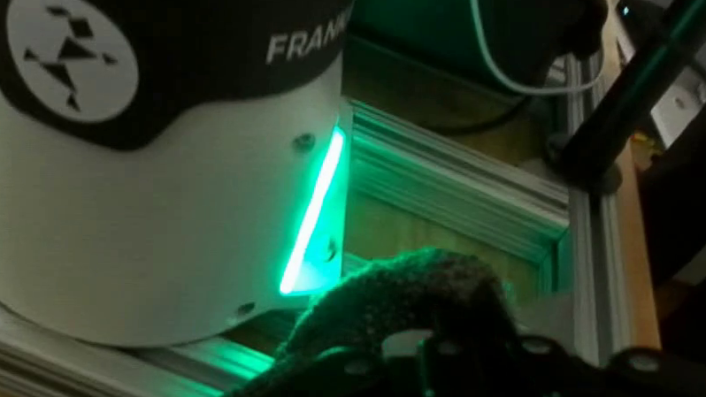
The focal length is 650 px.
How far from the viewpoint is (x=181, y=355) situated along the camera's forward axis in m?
0.262

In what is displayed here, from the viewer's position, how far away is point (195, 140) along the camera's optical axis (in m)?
0.202

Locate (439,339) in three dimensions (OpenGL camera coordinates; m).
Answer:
(0.017, -0.029, -0.131)

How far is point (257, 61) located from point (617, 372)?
4.95 inches

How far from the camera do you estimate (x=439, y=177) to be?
0.436 metres

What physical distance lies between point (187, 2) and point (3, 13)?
0.054 metres

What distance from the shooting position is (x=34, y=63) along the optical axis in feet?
0.609

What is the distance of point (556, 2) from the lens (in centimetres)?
51.7

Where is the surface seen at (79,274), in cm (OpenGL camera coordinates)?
(-10.0, -2.8, -23.3)

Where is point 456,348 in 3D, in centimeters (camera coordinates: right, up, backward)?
(2.0, -3.0, -12.7)

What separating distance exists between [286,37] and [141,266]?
9.9 centimetres

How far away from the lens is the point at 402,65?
0.574 meters

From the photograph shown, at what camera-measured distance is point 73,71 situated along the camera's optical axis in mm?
184

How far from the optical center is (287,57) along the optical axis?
0.640ft

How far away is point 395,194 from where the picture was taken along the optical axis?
44.7cm

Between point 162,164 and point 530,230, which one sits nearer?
point 162,164

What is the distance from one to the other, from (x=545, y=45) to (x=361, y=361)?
0.473 metres

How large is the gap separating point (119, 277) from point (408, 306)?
0.129 m

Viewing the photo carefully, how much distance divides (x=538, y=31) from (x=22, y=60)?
434 millimetres
